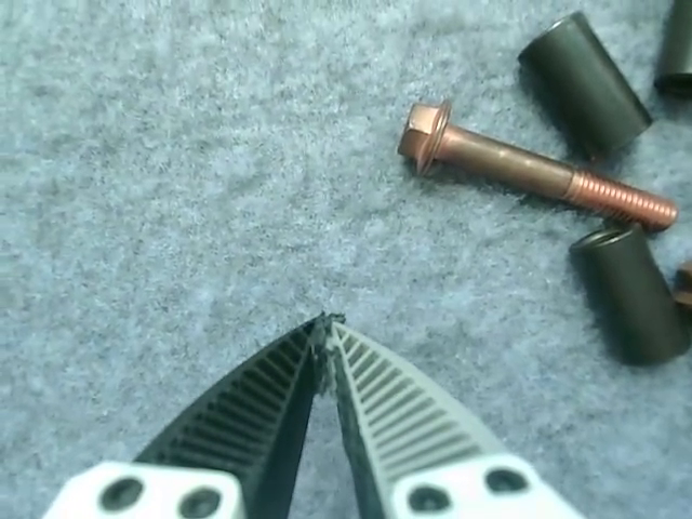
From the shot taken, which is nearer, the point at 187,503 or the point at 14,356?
the point at 187,503

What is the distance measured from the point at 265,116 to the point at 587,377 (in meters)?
0.122

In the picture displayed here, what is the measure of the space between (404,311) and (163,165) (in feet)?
0.284

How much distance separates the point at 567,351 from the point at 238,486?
0.103 m

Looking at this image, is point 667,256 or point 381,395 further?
point 667,256

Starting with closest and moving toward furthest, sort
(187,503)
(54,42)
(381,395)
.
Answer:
(187,503), (381,395), (54,42)

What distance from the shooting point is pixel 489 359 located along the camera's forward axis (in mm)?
143

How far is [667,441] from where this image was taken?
0.456ft

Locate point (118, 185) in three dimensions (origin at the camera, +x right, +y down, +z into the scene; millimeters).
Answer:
(-71, -23, 153)

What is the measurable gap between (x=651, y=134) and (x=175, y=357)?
0.506 feet

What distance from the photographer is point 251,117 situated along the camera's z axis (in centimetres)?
14.8

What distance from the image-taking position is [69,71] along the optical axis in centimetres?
15.4

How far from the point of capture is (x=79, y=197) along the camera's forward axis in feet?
0.508

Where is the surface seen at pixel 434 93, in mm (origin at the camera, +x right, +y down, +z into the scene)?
(26, -48, 142)

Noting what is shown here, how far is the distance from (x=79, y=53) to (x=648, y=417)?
0.665 feet

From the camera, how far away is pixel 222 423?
3.67 inches

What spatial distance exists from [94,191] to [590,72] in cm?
14.7

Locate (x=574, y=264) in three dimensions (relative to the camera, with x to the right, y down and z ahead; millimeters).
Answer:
(65, 2, 139)

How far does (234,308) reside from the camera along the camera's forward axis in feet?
0.494

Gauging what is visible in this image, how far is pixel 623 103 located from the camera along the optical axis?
0.123 metres

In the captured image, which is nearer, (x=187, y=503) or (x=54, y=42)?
(x=187, y=503)

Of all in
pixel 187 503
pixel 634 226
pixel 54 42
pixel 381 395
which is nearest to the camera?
pixel 187 503

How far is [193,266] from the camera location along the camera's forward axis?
0.152 meters
